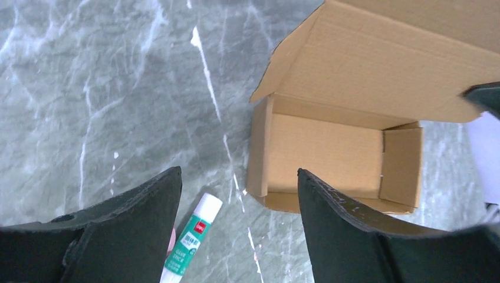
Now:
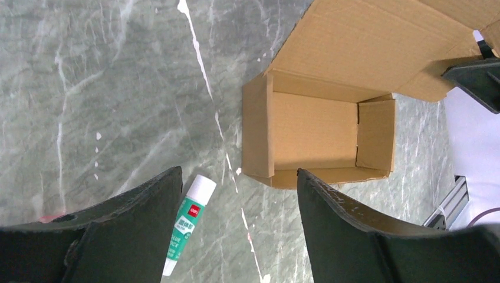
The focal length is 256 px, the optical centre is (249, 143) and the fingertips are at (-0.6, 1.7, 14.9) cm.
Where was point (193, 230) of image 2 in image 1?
[198, 246]
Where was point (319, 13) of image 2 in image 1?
[312, 44]
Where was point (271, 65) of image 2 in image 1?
[270, 89]
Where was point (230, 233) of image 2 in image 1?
[236, 252]
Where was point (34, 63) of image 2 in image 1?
[66, 92]
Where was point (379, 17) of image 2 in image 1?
[381, 47]
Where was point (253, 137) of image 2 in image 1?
[259, 158]
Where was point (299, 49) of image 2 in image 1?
[297, 76]
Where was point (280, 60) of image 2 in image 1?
[279, 85]
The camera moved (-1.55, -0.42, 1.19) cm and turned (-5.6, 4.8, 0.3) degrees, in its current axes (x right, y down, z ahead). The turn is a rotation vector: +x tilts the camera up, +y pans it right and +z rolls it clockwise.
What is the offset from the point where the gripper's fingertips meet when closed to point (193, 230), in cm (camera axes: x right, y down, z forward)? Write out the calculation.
In image 1: (198, 246)
Lens distortion: small
With the camera's turn undone = (198, 246) rotated by (5.6, -4.8, -0.3) degrees = (178, 220)
Shift in x = 178 - 193 = -15 px
Pixels from centre = 178 - 249 = -71 px
Depth = (focal length × move right - pixels from centre × move ahead) / shift = (256 × (-1.55) - (-71) × 1.19) / (-15) = (-396.8 - (-84.49)) / (-15) = -312.31 / (-15) = 20.8 cm
Right of the camera = (x - centre x) × depth / focal length = (193 - 249) × 20.8 / 256 = -4.5 cm
Down from the camera = (y - centre y) × depth / focal length = (230 - 143) × 20.8 / 256 = 7.1 cm
Offset = (right, down, depth) - fingertips = (-4.5, 7.1, 20.8) - (-0.6, 1.7, 14.9) = (-3.9, 5.4, 5.9) cm
Would the fingertips close on that exact spot? no
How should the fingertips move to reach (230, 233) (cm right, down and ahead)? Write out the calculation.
In image 1: (236, 252)
Lens distortion: small
With the camera's turn undone = (236, 252) rotated by (5.6, -4.8, -0.3) degrees = (216, 224)
Shift in x = 216 - 230 = -14 px
Pixels from centre = 216 - 249 = -33 px
Depth = (focal length × move right - pixels from centre × move ahead) / shift = (256 × (-1.55) - (-33) × 1.19) / (-14) = (-396.8 - (-39.27)) / (-14) = -357.53 / (-14) = 25.5 cm
Right of the camera = (x - centre x) × depth / focal length = (230 - 249) × 25.5 / 256 = -1.9 cm
Down from the camera = (y - centre y) × depth / focal length = (233 - 143) × 25.5 / 256 = 9.0 cm
Offset = (right, down, depth) - fingertips = (-1.9, 9.0, 25.5) - (-0.6, 1.7, 14.9) = (-1.3, 7.3, 10.6) cm
Would the fingertips close on that exact spot? no
